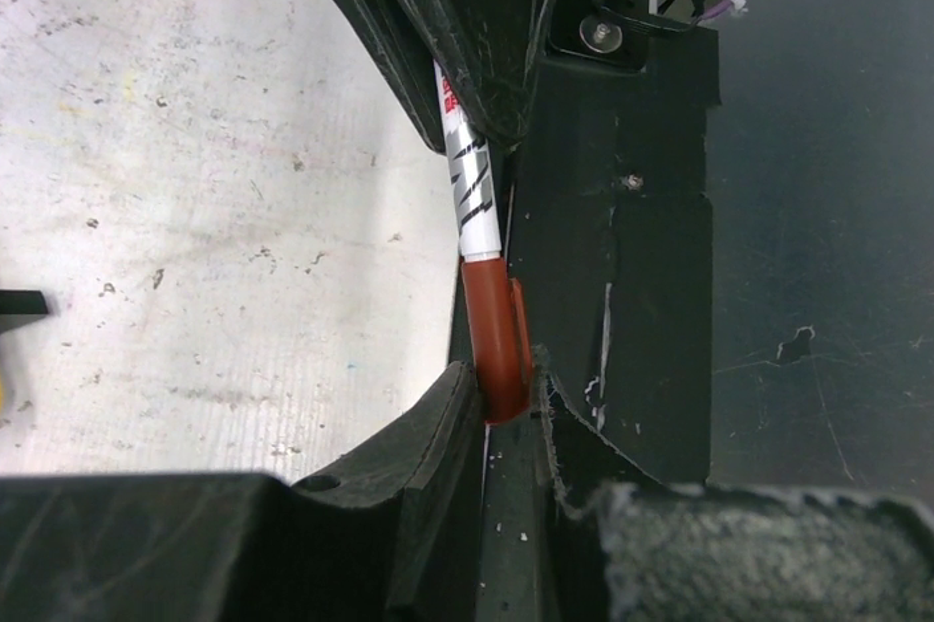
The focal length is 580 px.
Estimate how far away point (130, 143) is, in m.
0.311
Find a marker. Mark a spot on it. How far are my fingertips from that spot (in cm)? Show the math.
Where the fingertips would meet: at (503, 376), depth ≈ 14.9 cm
Marker: at (492, 293), depth ≈ 13.8 cm
Ahead = object depth - fingertip depth = 13.8 - 14.9 = -1.1 cm
Right of the fingertips ≈ -0.2 cm
Down from the fingertips ≈ -2.1 cm
Straight-line distance = sqrt(ahead^2 + right^2 + down^2) = sqrt((-1.1)^2 + (-0.2)^2 + (-2.1)^2) = 2.4 cm
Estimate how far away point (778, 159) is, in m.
0.400
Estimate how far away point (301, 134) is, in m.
0.333
